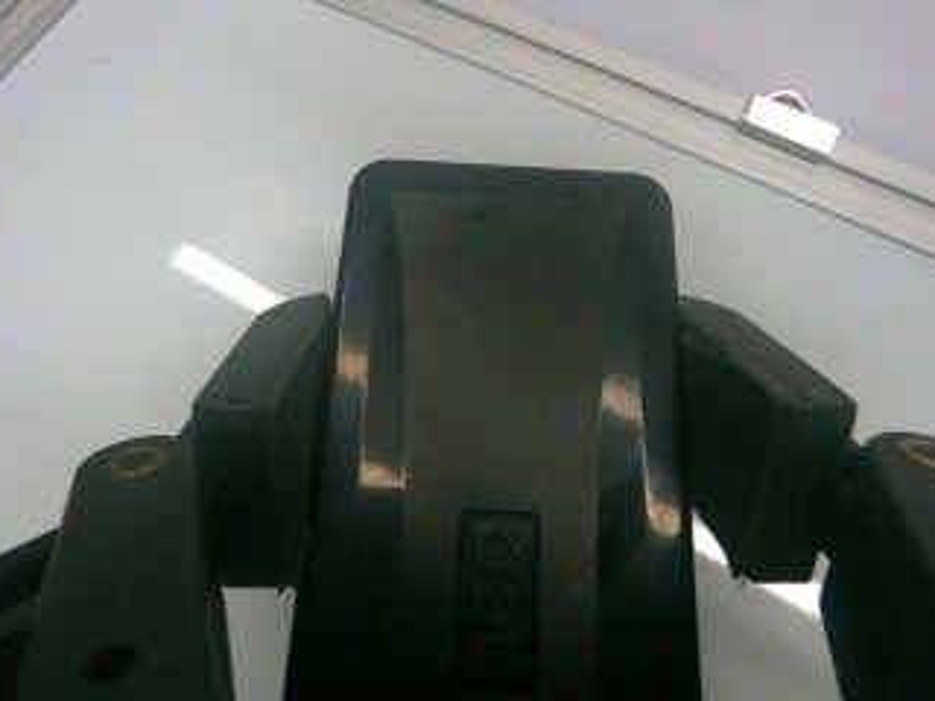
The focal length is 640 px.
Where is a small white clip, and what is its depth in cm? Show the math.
Location: (778, 121)
Opposite edges: (748, 103), (834, 140)
Size in pixels = √((834 − 748)² + (140 − 103)²) = 94 px
Actual size ≈ 1.9 cm
Distance = focal length × actual size ÷ size in pixels = 640 × 1.9 ÷ 94 = 12.9 cm
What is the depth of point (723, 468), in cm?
7.9
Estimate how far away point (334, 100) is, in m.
0.136
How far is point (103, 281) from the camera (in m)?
0.121
